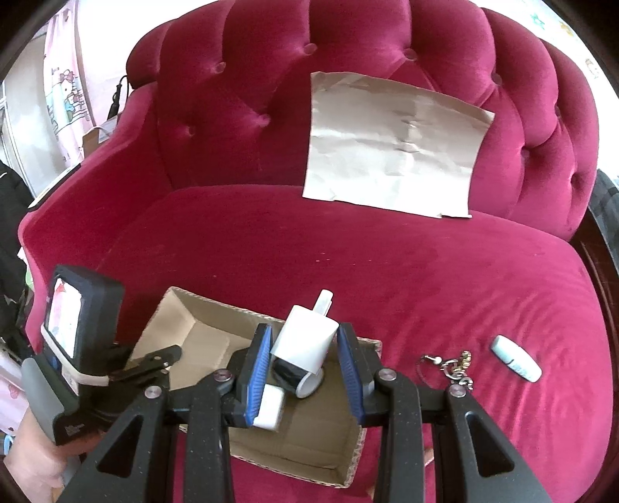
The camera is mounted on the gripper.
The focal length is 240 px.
Comparing the creased paper sheet @ (391, 147) and the metal keychain @ (453, 368), the smaller distance from the camera belongs to the metal keychain.
The estimated depth of pixel (255, 276) from the camera is 309 mm.
The spray nozzle @ (306, 341) has a depth from the camera of 114 mm.
The box @ (201, 333) sits 256 mm from the camera.
Seen from the camera, the adapter @ (271, 406) lies at a depth of 180 mm.
